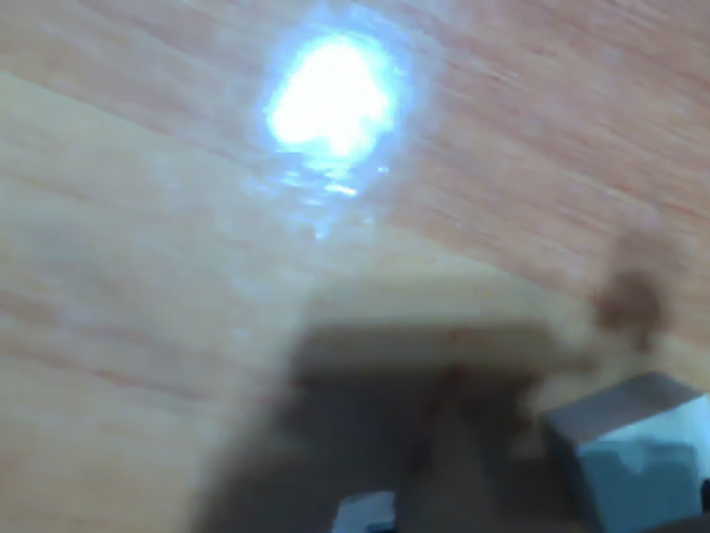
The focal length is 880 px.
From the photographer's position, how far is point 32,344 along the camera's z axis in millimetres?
338

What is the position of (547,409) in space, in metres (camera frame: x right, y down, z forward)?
(0.077, 0.057, 0.348)

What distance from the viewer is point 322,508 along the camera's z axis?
34.6 centimetres

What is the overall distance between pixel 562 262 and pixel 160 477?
178 millimetres

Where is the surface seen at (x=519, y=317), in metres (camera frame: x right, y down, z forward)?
(0.065, 0.020, 0.345)

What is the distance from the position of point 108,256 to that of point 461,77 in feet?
0.492

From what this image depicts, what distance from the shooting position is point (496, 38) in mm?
338

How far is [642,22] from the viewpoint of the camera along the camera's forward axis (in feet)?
1.115

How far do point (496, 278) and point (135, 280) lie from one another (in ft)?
0.455

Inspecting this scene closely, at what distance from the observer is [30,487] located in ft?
1.119

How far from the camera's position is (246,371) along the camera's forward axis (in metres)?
0.342

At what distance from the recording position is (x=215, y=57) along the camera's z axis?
13.18 inches

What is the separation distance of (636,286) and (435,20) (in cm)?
13.0

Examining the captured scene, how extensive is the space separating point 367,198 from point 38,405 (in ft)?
0.485

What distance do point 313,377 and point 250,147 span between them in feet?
0.300

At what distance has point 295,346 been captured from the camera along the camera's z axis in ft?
1.124

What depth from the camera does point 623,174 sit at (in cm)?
34.3

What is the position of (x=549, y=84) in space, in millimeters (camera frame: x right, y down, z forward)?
(75, -70, 340)
